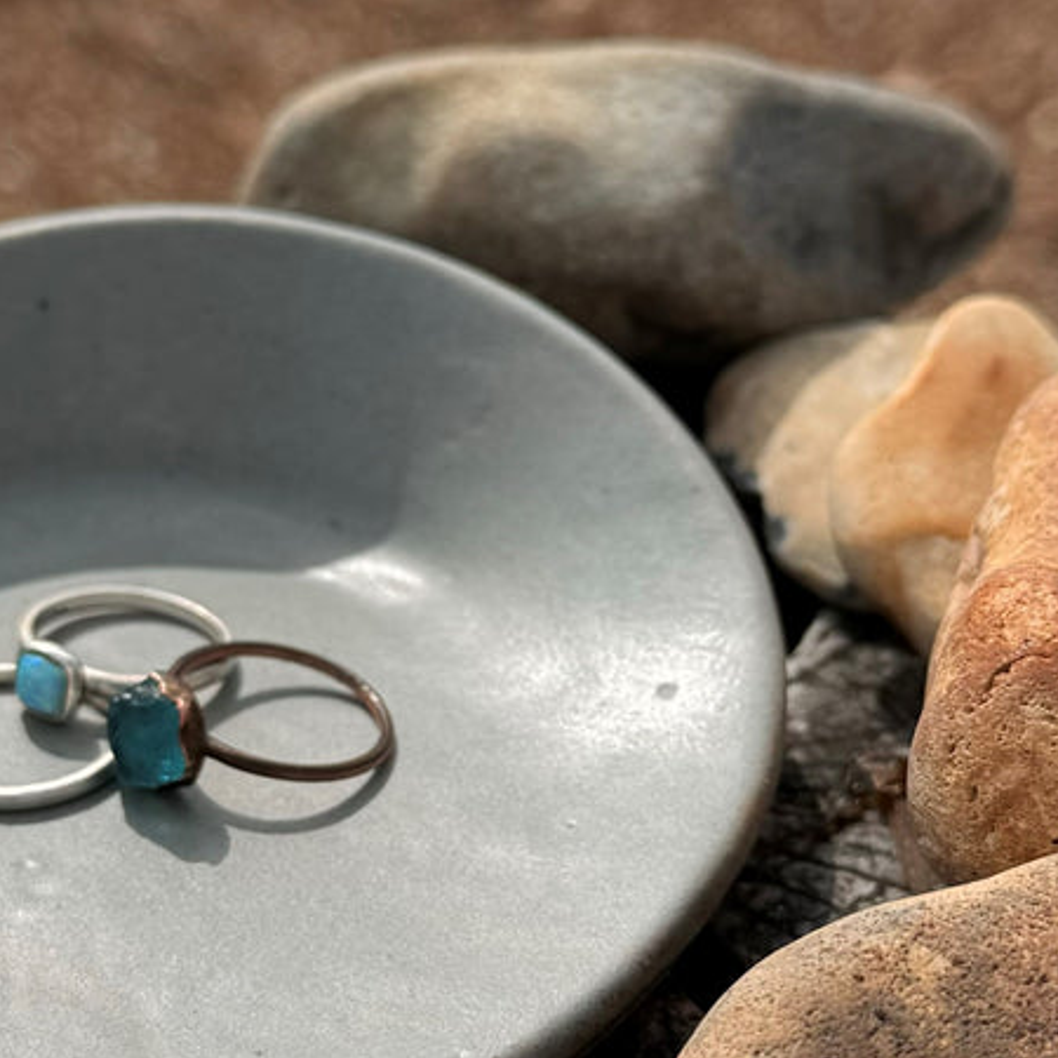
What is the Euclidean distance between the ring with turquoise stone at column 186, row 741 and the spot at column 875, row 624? It's about 8.2 cm.
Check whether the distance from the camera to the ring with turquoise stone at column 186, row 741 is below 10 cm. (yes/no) No.
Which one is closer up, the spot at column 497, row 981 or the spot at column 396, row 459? The spot at column 497, row 981 is closer to the camera.
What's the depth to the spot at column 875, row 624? The camera is 37.4 cm from the spot at column 875, row 624.
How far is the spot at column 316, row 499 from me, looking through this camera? Around 38.0 cm.
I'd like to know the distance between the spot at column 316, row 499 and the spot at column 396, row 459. I'd say 1.0 cm.
